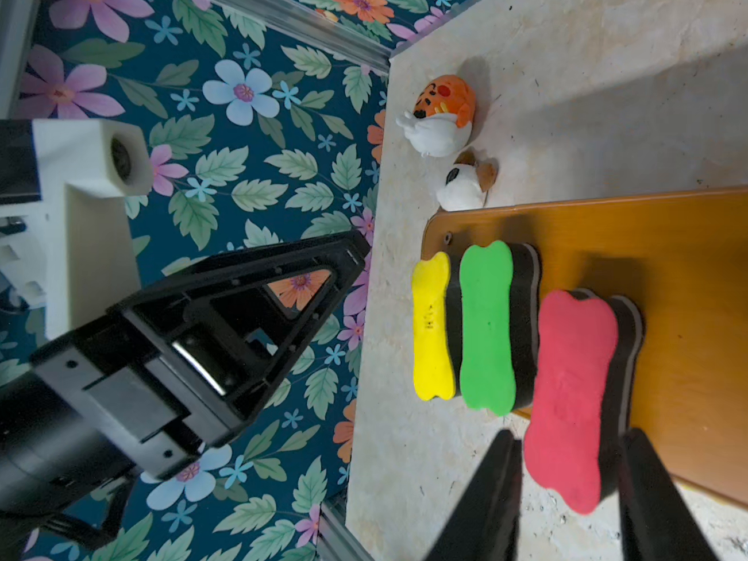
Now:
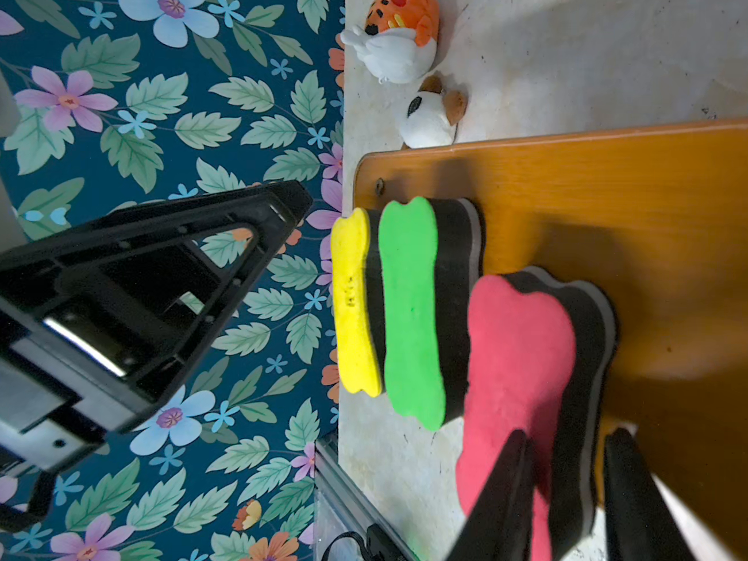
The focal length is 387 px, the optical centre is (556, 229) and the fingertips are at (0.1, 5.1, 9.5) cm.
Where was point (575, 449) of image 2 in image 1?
[616, 410]
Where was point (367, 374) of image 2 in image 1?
[442, 381]
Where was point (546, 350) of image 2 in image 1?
[598, 337]
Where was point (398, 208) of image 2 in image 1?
[478, 249]
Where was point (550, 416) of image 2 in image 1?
[600, 382]
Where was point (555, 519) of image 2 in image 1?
[603, 459]
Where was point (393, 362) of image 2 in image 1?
[468, 367]
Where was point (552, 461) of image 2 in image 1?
[600, 416]
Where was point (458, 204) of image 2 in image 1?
[523, 247]
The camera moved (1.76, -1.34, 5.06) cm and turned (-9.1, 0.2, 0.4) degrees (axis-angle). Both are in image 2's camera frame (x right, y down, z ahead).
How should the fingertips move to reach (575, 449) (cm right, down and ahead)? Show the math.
Same point in image 1: (616, 410)
Lens distortion: small
Corrected for the turn = (616, 410) rotated by (9.1, -0.2, -0.4) degrees = (612, 339)
Parallax in y = 339 - 449 = -110 px
Pixels from centre = 339 - 229 = 110 px
Depth = (focal length * move down - pixels from centre * move ahead) / parallax = (387 * (-1.34) - 110 * 5.06) / (-110) = (-518.58 - 556.6) / (-110) = -1075.18 / (-110) = 9.8 cm
Right of the camera ~ 0.5 cm
Down from the camera ~ 5.2 cm
Offset = (right, down, depth) - fingertips = (0.5, 5.2, 9.8) - (0.1, 5.1, 9.5) = (0.4, 0.1, 0.3) cm
Would the fingertips close on that exact spot? yes
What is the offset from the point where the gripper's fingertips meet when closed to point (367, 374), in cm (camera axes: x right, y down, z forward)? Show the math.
Same point in image 1: (442, 381)
Lens distortion: small
Corrected for the turn = (442, 381) rotated by (9.1, -0.2, -0.4) degrees = (447, 315)
Parallax in x = 447 - 367 = 80 px
Pixels from centre = 447 - 556 = -109 px
Depth = (focal length * move right - pixels from centre * move ahead) / parallax = (387 * 1.76 - (-109) * 5.06) / 80 = (681.12 - (-551.54)) / 80 = 1232.66 / 80 = 15.4 cm
Right of the camera ~ -7.6 cm
Down from the camera ~ 5.4 cm
Offset = (right, down, depth) - fingertips = (-7.6, 5.4, 15.4) - (0.1, 5.1, 9.5) = (-7.7, 0.3, 5.9) cm
Would the fingertips close on that exact spot? no
